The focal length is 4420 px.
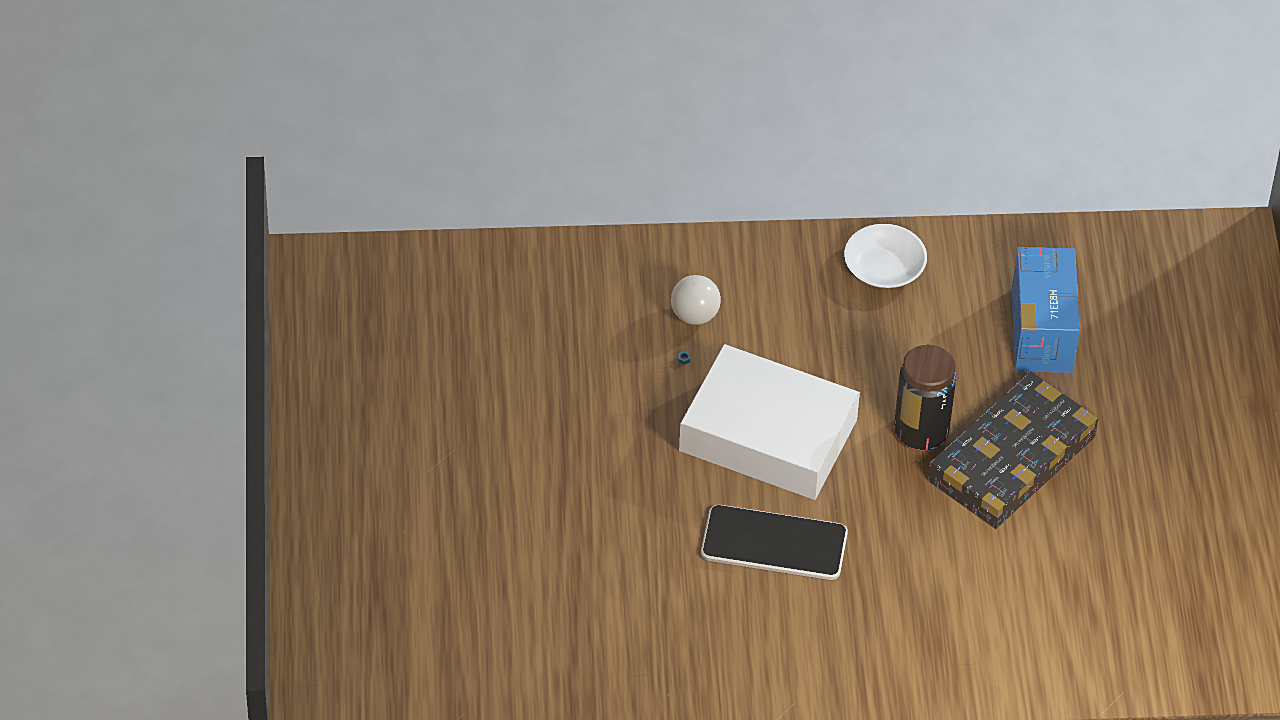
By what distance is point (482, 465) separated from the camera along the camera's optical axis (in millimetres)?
4929

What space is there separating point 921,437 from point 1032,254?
26.8cm

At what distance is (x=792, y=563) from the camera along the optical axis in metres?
4.845

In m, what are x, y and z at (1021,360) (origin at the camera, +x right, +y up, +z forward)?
(0.433, -0.001, 5.013)

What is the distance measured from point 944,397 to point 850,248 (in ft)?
0.999

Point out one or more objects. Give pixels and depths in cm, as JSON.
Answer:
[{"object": "bowl", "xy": [885, 255], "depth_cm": 512.7}, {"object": "box", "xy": [769, 421], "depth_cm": 491.1}]

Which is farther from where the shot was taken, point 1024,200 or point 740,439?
point 1024,200

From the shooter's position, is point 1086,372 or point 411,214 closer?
point 1086,372

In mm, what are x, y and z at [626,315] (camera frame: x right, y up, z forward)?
(-15, 51, 5068)

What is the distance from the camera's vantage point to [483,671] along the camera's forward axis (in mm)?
4756

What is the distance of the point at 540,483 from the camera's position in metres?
4.916

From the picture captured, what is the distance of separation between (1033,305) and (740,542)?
0.444 meters

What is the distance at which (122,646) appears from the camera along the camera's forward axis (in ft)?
19.076

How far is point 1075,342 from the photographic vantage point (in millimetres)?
4986

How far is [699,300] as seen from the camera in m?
5.020

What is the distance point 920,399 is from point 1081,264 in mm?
359

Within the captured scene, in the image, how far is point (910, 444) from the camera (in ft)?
16.227
